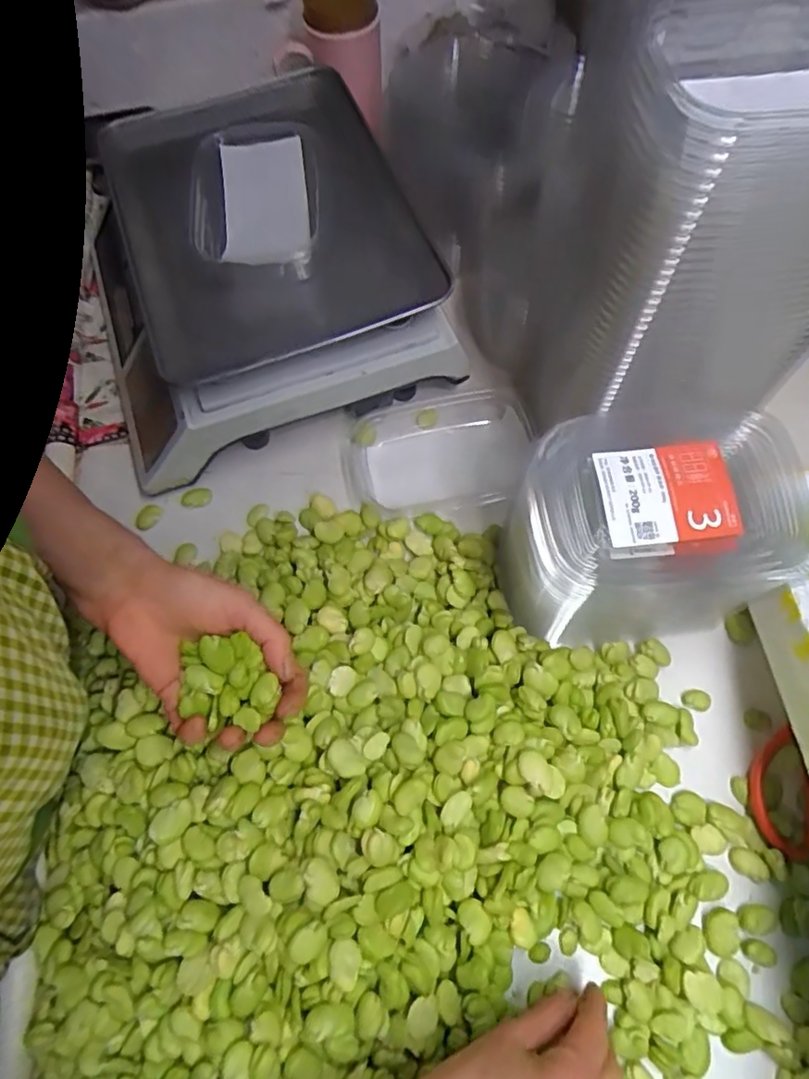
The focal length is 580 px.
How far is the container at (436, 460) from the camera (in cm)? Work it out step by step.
Edges: (343, 450), (530, 450)
Physical size ≈ 17.5 cm
Size in pixels = 530 - 343 = 187 px
Depth = focal length * physical size / size in pixels = 580 * 17.5 / 187 = 54.3 cm
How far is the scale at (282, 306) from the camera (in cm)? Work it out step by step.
Edges: (171, 109), (263, 443)
Physical size ≈ 31.8 cm
Size in pixels = sqrt((263 - 171)^2 + (443 - 109)^2) = 346 px
Depth = focal length * physical size / size in pixels = 580 * 31.8 / 346 = 53.3 cm
